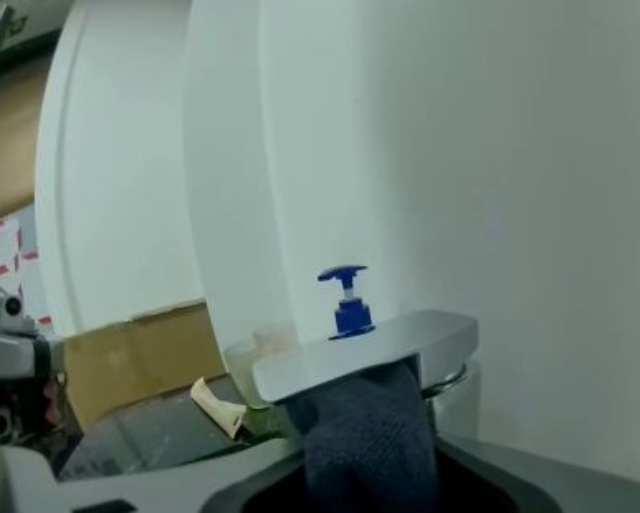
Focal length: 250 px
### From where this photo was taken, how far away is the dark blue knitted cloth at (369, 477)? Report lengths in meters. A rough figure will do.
~0.06 metres

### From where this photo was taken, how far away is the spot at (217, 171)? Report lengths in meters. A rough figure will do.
~0.61 metres

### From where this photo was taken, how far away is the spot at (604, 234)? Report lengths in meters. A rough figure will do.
~0.07 metres

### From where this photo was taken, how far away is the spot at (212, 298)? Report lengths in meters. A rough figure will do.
~0.59 metres

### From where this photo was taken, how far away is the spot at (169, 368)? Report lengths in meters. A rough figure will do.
~0.80 metres

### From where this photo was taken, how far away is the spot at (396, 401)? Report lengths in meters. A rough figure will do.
~0.07 metres

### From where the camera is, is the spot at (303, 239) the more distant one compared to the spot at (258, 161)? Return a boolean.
False

